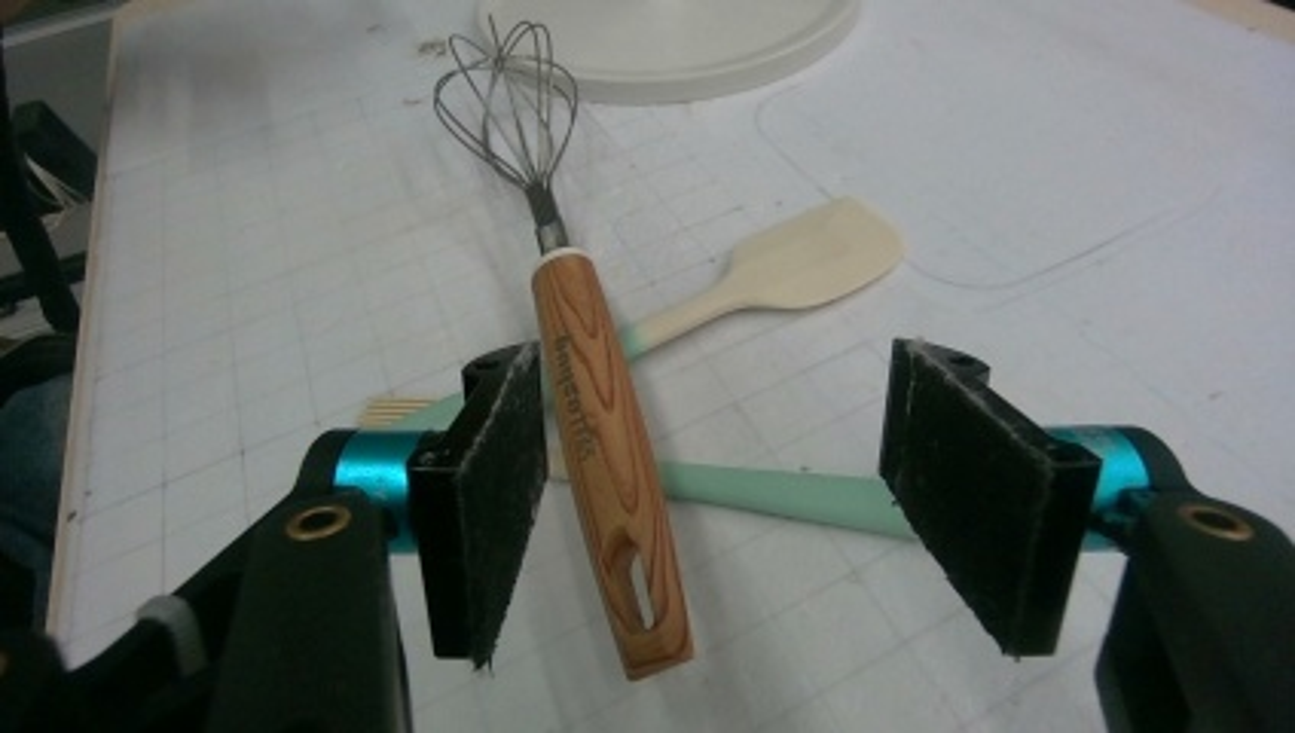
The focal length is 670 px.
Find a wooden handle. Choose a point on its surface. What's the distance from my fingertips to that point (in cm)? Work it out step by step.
Where the fingertips would meet: at (701, 404), depth ~ 11.2 cm
Wooden handle: at (597, 404), depth ~ 16.6 cm
Forward = object depth - fingertip depth = 16.6 - 11.2 = 5.4 cm
Right of the fingertips ~ -2.2 cm
Down from the fingertips ~ 0.3 cm
Straight-line distance = sqrt(forward**2 + right**2 + down**2) = sqrt(5.4**2 + (-2.2)**2 + 0.3**2) = 5.8 cm
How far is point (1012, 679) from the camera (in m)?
0.147
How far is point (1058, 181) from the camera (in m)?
0.248
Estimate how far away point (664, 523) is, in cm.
14.9
